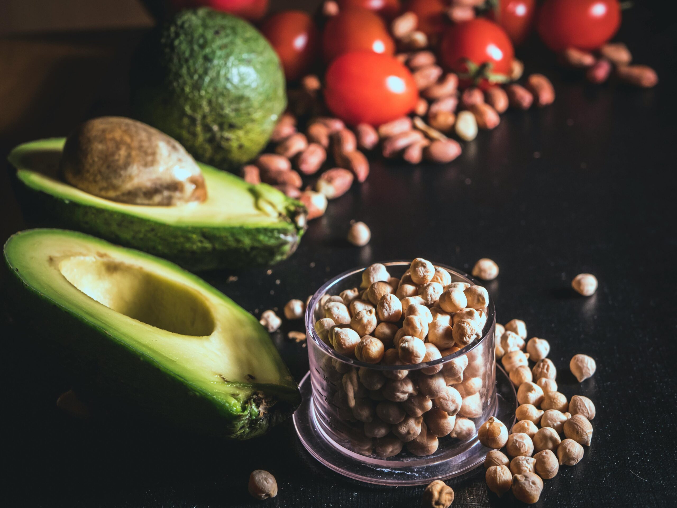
How wide does the red tomato seen at (369,88) measure? Use m. Format: JSON
=> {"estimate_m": 0.033}
Length of the avocado half with pit seen at (167,229) (longest side)? Use m. Format: JSON
=> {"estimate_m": 0.109}
For a two-finger grasp, how wide is the whole green avocado seen at (209,86)? Use m. Format: JSON
=> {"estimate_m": 0.068}
Of the two, the avocado half with pit seen at (167,229) and the red tomato seen at (369,88), which one is farther back? Format: JSON
=> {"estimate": "red tomato"}
So how far away from us is the whole green avocado seen at (209,86) in this picture? Use m. Format: JSON
=> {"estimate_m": 0.414}
